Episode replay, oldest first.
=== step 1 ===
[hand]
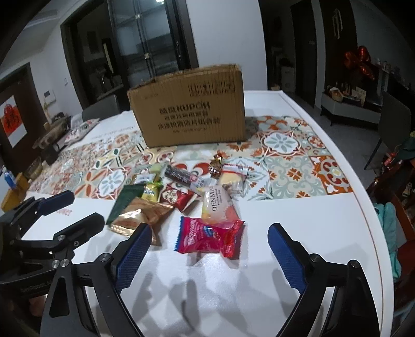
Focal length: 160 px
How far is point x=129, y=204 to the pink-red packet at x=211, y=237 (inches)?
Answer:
about 4.8 inches
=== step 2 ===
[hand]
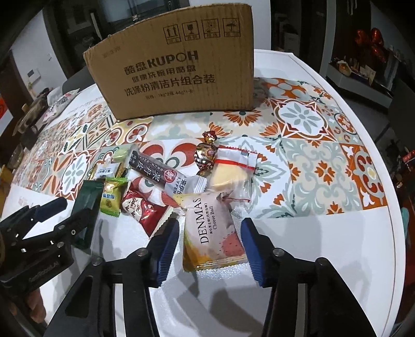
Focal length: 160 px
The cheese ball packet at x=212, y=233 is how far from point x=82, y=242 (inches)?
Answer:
about 5.9 inches
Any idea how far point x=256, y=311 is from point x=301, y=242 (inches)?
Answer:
about 2.8 inches
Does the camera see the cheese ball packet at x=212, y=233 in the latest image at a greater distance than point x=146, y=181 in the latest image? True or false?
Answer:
false
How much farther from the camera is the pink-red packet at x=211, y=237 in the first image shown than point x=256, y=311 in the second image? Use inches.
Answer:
2.9 inches
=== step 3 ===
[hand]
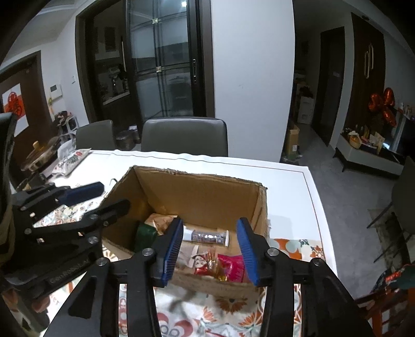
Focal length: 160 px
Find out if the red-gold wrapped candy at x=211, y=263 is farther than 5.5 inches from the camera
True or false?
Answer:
true
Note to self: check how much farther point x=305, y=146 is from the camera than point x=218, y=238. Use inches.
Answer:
about 71.0 inches
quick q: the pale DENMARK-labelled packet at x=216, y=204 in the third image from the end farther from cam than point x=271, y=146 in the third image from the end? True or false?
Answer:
false
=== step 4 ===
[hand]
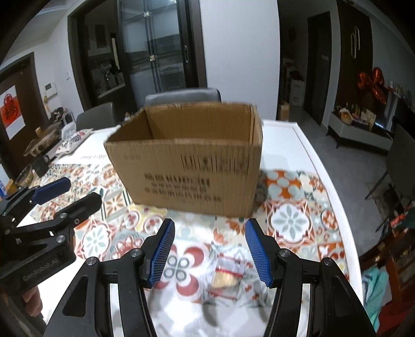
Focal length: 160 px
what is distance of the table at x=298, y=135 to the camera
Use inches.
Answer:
about 18.8 inches
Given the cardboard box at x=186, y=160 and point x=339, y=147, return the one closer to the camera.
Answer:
the cardboard box at x=186, y=160
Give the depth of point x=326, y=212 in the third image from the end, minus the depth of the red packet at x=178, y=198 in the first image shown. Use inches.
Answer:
-3.8 inches
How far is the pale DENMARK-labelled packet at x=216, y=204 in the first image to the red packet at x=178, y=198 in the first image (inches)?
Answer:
about 2.2 inches
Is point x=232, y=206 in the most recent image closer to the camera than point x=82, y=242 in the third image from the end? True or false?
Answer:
false
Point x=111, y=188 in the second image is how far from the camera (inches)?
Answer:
about 6.0 inches
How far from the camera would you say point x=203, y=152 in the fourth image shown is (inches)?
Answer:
about 7.1 inches
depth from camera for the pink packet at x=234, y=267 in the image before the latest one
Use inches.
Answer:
about 9.3 inches
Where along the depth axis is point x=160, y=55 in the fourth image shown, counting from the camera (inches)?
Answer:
about 42.6 inches
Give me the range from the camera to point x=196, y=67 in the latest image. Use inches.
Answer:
about 42.0 inches
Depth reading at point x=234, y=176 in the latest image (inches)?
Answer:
about 7.8 inches
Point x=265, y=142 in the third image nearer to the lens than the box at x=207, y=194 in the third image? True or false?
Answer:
false
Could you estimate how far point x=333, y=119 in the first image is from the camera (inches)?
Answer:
about 65.7 inches
